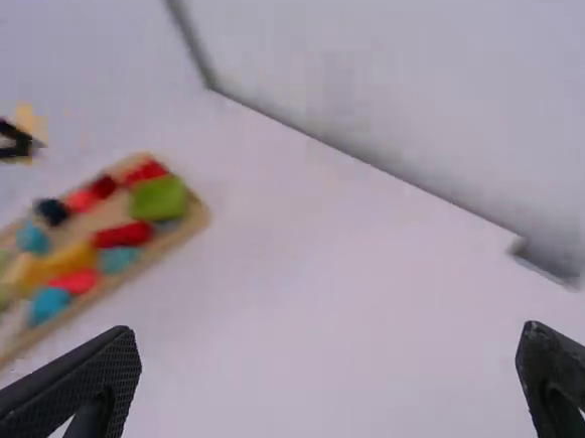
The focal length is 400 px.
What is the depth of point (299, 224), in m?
0.488
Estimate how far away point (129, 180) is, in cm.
60.2
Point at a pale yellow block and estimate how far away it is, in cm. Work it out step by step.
Location: (79, 256)
Edge pixels: (39, 264), (96, 252)
Apparent span = √((96 − 39)² + (264 − 252)²) = 58 px
Physical span ≈ 7.0 cm
Distance from the camera = focal length × physical span / apparent span = 400 × 7.0 / 58 = 48.3 cm
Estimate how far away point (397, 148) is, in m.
0.510
